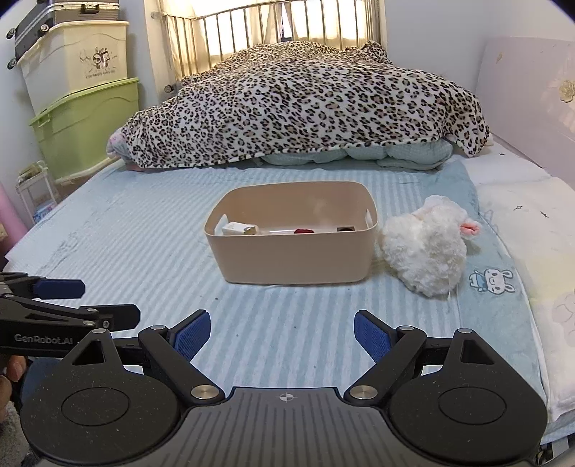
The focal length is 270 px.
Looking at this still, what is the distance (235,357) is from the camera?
36.3cm

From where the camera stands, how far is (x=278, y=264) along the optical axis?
431 millimetres

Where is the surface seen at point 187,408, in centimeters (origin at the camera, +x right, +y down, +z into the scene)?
(-2.4, 3.8, 5.5)

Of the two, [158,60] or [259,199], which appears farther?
[158,60]

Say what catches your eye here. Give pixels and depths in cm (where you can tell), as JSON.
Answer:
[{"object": "small white box", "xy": [239, 228]}, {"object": "white fluffy plush toy", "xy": [424, 248], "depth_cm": 38.7}, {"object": "leopard-print blanket", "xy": [306, 101], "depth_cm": 75.1}, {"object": "beige plastic bin", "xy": [295, 259], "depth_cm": 42.1}]

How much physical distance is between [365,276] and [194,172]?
0.766 meters

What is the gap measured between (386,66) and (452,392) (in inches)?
38.56

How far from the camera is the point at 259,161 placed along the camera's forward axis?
3.201ft

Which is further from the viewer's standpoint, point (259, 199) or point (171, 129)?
point (171, 129)

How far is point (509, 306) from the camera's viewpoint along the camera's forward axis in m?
0.350

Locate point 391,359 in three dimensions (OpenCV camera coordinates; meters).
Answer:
(0.031, 0.032, 0.071)

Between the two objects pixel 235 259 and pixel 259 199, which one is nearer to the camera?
pixel 235 259

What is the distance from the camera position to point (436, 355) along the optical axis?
7.8cm

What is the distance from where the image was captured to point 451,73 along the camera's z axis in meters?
1.007

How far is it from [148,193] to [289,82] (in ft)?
2.034

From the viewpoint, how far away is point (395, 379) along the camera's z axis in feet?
0.202

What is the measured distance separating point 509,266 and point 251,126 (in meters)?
0.842

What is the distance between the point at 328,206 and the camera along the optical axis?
1.867 ft
